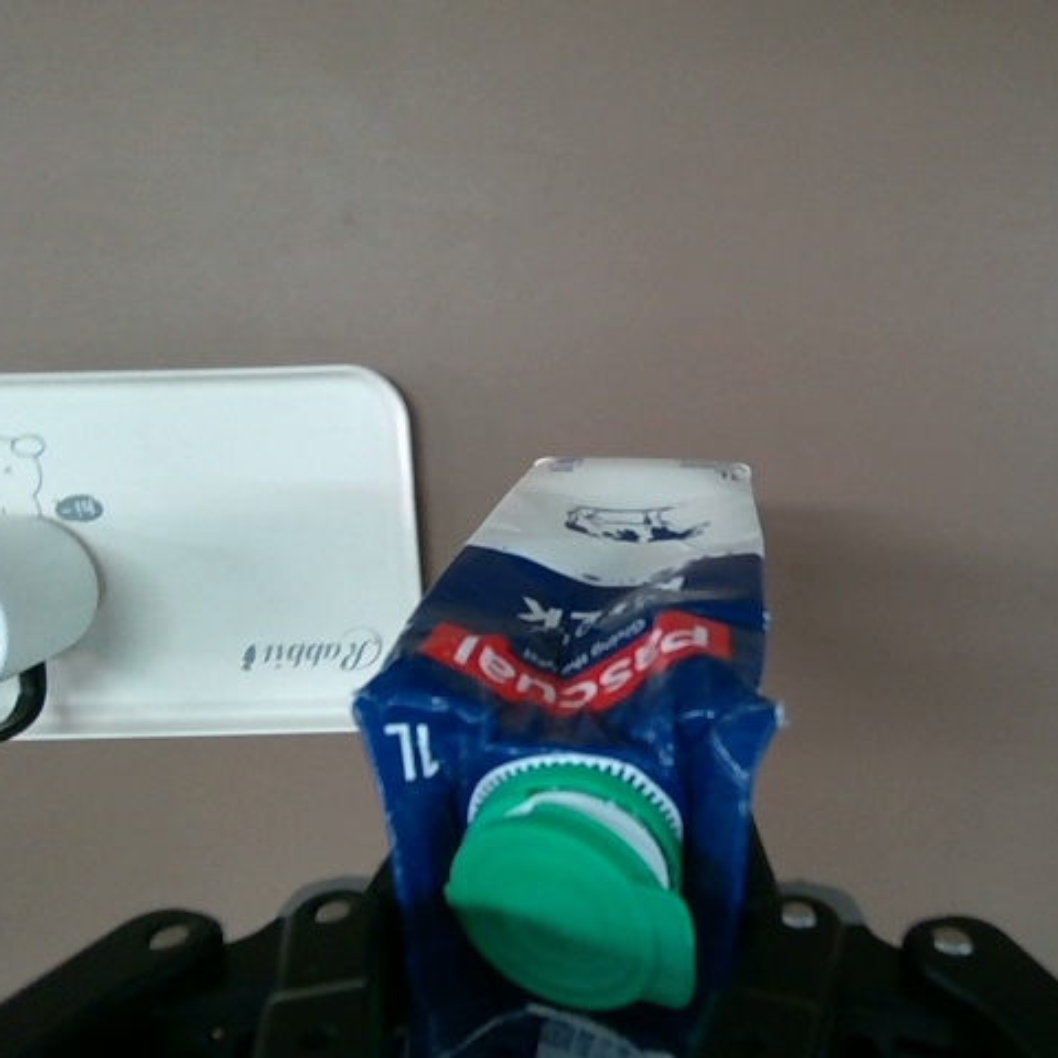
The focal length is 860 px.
**Question:** Quick check: the round green cap wider than 5.9 cm? Yes or no?
**Answer:** no

**Question:** Given the round green cap and the cup, return the one farther from the camera.
**Answer:** the cup

